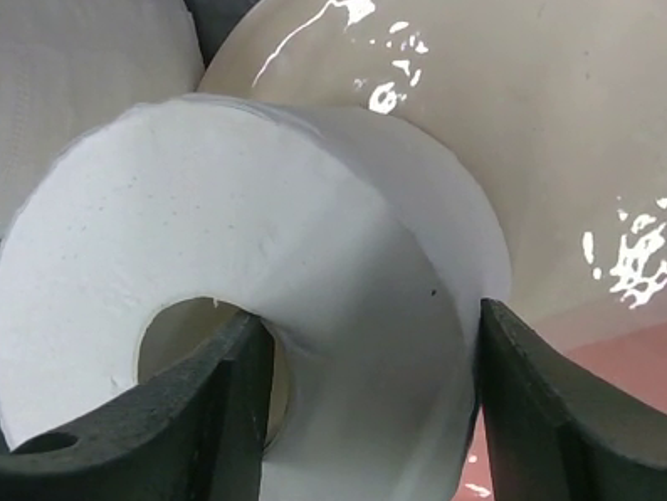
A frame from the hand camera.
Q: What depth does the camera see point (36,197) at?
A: Around 5.5 inches.
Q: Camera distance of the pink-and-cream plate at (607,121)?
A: Around 7.9 inches.
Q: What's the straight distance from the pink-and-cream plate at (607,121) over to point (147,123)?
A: Around 5.6 inches.
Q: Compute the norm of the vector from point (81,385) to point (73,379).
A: Around 0.1 inches.
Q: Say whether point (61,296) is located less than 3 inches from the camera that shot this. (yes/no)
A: No.
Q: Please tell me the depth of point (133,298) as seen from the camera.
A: Around 5.4 inches.
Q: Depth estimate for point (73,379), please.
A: Around 5.7 inches.
